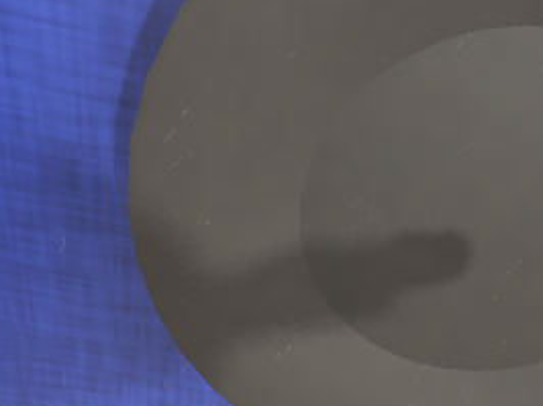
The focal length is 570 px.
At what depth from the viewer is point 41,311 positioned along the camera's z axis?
0.221m

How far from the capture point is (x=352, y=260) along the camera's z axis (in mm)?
185

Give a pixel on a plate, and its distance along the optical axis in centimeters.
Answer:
(531, 137), 15.5 centimeters

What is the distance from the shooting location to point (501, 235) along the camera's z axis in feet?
0.563

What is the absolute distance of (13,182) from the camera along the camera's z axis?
0.195 m
